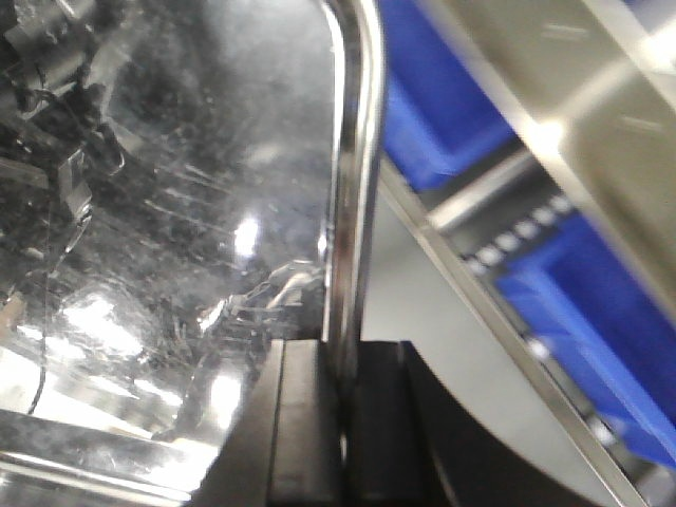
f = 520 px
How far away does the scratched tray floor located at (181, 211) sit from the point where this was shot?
Approximately 6 inches
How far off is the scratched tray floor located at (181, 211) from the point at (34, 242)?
Approximately 2 inches
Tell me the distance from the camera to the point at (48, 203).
Approximately 6 inches
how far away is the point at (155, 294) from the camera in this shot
Approximately 6 inches
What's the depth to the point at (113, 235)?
Approximately 6 inches
